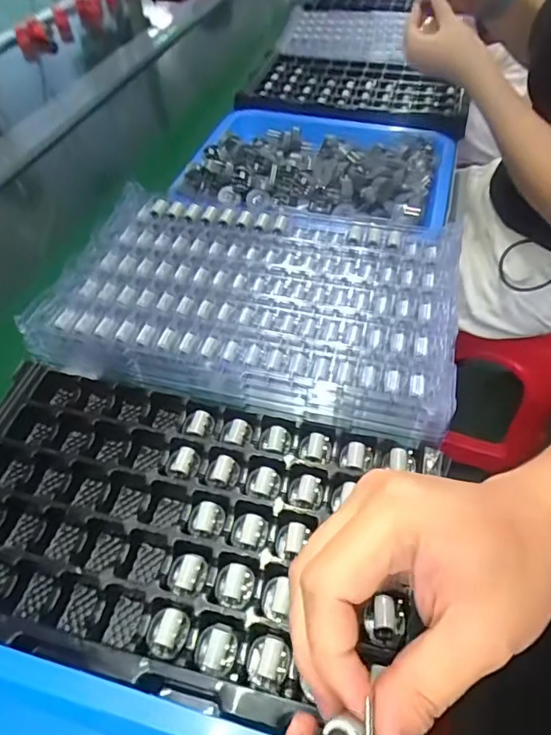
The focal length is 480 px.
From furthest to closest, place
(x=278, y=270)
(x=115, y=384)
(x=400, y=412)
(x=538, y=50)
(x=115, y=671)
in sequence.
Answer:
(x=538, y=50) → (x=278, y=270) → (x=115, y=384) → (x=400, y=412) → (x=115, y=671)

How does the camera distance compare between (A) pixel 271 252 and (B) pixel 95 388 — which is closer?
(B) pixel 95 388

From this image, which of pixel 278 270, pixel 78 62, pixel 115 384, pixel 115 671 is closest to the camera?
pixel 115 671

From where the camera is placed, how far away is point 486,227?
80.6 cm

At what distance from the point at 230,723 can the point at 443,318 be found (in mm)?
331

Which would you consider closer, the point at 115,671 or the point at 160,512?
the point at 115,671

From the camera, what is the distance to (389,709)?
17.3cm

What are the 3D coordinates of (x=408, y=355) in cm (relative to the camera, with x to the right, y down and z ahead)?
(11.0, -1.0, 40.0)

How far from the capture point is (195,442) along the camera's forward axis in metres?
0.38

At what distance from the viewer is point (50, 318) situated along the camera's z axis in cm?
43.2

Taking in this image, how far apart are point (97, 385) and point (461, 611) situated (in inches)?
13.39

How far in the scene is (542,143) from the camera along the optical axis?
1.901ft

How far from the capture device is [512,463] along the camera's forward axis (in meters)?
1.06

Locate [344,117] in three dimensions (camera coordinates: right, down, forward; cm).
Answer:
(10.3, -37.3, 72.1)

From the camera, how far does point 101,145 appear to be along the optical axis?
6.280 ft

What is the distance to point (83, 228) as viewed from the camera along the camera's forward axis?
58.07 inches

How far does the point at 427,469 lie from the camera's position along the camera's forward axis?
357 millimetres

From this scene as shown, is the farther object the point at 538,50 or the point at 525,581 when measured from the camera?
the point at 538,50

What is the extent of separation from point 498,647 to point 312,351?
0.26 m

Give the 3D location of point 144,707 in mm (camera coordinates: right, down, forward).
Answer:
(-73, 189, 269)

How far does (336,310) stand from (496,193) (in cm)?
50.8

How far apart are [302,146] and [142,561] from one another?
0.52 metres

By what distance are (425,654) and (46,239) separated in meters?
1.59
